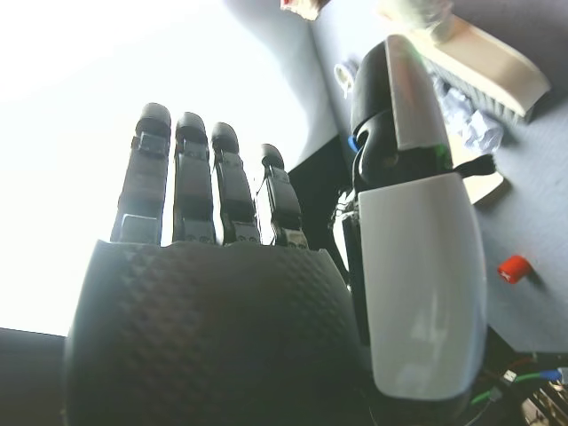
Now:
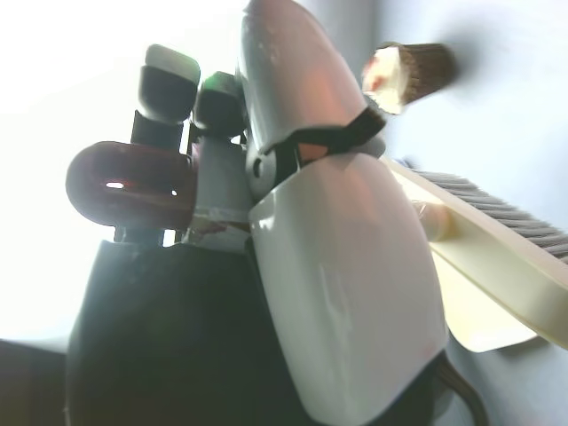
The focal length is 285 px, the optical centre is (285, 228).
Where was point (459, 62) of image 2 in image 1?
out of view
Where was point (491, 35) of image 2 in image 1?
out of view
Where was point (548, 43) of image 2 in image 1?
out of view
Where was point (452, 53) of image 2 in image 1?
out of view
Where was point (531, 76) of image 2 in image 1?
out of view
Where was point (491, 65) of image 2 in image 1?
out of view
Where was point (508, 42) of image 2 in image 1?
out of view
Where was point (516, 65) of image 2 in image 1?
out of view
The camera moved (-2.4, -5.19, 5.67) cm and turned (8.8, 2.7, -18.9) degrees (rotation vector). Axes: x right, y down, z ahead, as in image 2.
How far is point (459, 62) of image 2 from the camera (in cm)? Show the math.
In image 1: out of view, so can't triangulate
Depth by eye ~ 23.2 cm
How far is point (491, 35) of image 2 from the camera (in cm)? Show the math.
In image 1: out of view, so can't triangulate
Depth by eye ~ 19.6 cm
